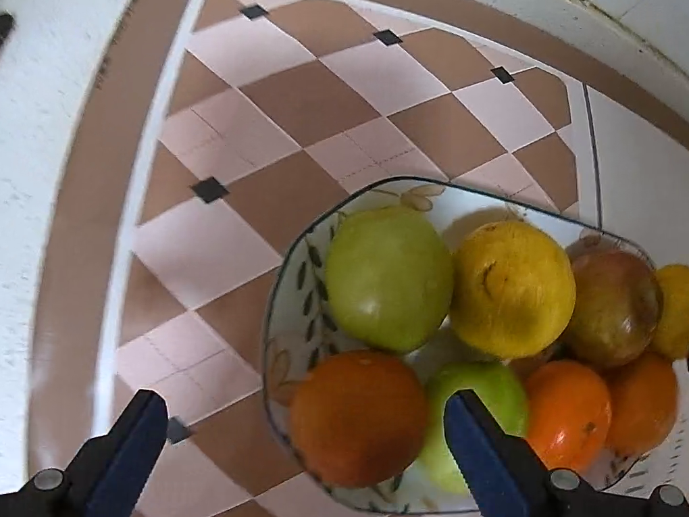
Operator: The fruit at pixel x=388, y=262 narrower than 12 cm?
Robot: yes
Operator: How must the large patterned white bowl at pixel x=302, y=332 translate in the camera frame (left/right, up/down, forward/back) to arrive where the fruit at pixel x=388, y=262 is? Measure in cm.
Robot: 3.1 cm right, 3.0 cm up, 3.6 cm back
